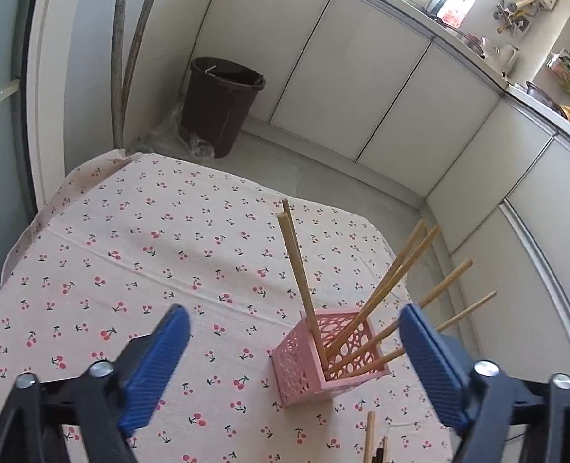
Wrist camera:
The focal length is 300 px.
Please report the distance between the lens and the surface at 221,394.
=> About 0.270 m
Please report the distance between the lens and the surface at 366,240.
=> About 0.548 m
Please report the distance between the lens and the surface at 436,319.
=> About 0.885 m
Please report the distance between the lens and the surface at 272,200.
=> About 0.511 m
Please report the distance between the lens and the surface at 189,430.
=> About 0.230 m
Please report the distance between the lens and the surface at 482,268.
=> About 0.850 m
